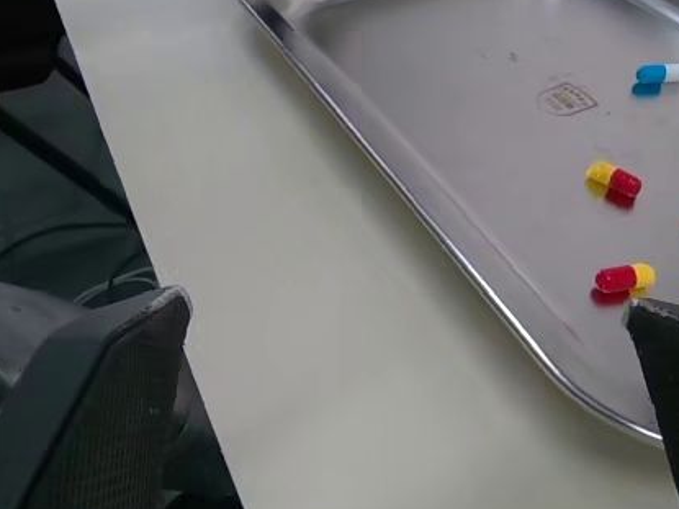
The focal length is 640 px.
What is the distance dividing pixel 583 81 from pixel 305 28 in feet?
0.438

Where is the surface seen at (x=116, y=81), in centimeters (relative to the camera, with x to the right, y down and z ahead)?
(-10.4, -8.1, 30.3)

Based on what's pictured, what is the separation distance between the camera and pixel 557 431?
16.7 centimetres

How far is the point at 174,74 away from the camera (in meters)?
0.304

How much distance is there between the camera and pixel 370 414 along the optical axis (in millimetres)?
175

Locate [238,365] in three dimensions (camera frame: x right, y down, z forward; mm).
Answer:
(-30, 33, 190)

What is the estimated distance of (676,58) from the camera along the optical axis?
0.285 metres

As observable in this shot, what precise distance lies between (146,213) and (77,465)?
0.603 ft

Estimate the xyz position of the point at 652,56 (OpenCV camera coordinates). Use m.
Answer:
(0.144, -0.091, 0.288)

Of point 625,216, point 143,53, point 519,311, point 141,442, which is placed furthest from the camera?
point 143,53

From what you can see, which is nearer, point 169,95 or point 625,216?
point 625,216

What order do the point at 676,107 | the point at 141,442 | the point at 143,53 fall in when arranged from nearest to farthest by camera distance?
the point at 141,442, the point at 676,107, the point at 143,53

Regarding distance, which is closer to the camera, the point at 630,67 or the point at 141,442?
the point at 141,442

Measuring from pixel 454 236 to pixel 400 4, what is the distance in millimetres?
193

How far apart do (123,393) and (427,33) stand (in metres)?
0.279

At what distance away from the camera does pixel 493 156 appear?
0.802ft

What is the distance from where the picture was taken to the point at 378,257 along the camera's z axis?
0.215 metres

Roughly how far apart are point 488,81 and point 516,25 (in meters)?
0.053

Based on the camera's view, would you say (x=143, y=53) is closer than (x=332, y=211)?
No

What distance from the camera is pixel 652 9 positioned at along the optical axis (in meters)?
0.317

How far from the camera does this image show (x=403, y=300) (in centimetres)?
20.2

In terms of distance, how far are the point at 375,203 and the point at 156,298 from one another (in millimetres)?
148

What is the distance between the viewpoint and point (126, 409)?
7.6cm
